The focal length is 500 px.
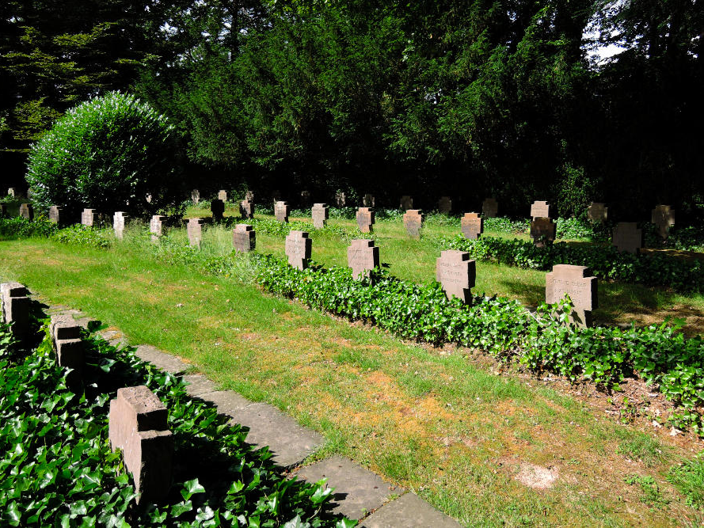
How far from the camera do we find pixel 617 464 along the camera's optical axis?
394 centimetres

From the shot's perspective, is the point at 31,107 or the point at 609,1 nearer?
the point at 609,1

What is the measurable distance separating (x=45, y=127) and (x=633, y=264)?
102 feet

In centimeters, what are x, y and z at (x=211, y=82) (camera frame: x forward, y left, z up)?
(2645, 750, 970)

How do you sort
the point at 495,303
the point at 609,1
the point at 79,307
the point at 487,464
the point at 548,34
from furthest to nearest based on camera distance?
1. the point at 548,34
2. the point at 609,1
3. the point at 79,307
4. the point at 495,303
5. the point at 487,464

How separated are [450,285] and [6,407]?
17.7ft

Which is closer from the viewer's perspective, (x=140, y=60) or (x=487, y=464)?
(x=487, y=464)

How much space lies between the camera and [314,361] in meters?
5.99

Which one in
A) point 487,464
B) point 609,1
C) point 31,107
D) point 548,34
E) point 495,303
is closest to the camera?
point 487,464

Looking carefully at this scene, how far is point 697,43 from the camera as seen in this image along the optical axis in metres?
16.6

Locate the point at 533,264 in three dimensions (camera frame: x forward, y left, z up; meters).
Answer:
(11.88, -4.33, 0.00)

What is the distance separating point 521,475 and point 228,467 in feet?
7.23

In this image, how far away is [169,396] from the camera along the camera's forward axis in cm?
389

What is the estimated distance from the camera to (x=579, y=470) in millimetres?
3845

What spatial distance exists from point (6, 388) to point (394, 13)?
678 inches

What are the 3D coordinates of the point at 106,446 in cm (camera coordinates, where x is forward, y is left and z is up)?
(292, 145, -108)

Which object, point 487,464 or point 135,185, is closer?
point 487,464

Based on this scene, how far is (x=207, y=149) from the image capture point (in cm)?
2599

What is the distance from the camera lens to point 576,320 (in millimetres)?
6169

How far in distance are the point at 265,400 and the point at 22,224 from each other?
14.7 meters

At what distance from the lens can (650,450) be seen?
4112 millimetres

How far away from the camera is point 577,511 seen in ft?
11.0

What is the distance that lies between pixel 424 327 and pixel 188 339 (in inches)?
124
